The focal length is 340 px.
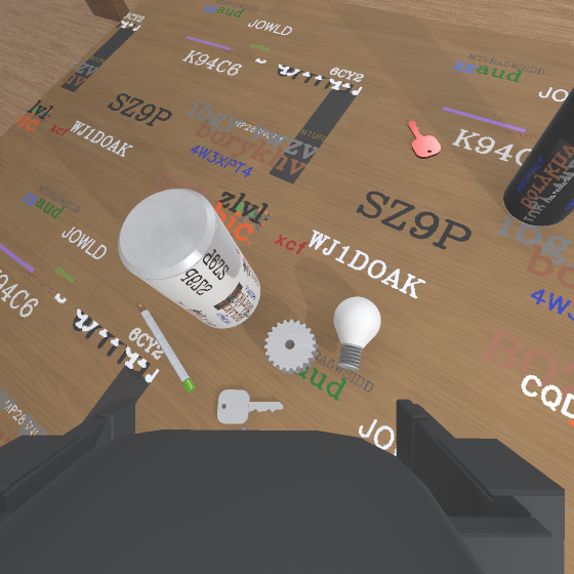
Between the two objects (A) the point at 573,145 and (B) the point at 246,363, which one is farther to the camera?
(B) the point at 246,363

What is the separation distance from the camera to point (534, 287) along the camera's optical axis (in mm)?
276

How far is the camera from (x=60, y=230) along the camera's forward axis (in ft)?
1.276

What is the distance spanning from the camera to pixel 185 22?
50.3cm

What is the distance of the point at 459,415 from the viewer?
0.823 feet

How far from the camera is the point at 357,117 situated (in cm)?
37.6

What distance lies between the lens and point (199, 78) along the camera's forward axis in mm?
448

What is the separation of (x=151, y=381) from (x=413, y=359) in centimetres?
22.7

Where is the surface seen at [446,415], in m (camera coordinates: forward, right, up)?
(0.252, 0.119, -0.096)

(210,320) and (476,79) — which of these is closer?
(210,320)

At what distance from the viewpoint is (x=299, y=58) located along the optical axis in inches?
16.88

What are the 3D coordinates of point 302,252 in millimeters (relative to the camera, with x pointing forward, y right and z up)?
(324, 15, 33)

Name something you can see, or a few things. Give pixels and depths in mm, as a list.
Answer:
- gear (286, 340): 275 mm
- can (190, 257): 199 mm
- pencil (167, 351): 302 mm
- key (241, 406): 277 mm
- bulb (355, 329): 255 mm

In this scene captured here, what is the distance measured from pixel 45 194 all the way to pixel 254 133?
269mm

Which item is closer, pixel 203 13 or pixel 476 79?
pixel 476 79

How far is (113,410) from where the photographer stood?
0.125 metres

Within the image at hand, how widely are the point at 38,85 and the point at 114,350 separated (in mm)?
2135

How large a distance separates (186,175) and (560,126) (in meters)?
0.340
